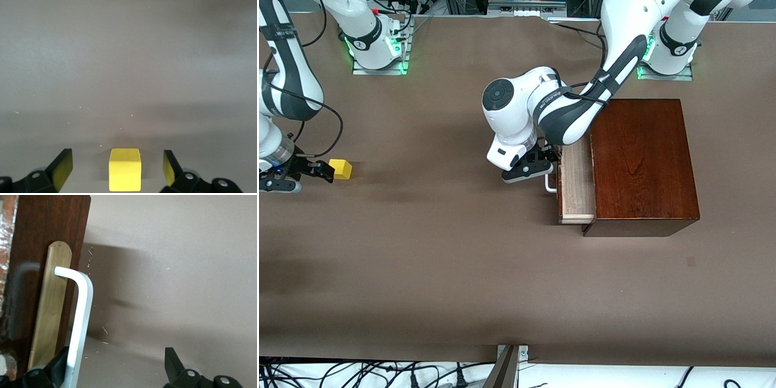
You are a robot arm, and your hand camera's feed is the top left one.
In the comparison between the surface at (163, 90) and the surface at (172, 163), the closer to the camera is the surface at (172, 163).
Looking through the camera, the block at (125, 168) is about 23 centimeters away.
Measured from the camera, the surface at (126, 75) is 26 centimeters away.
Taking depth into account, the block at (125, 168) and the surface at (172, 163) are 13 centimeters apart.
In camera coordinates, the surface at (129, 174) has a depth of 23 centimeters.
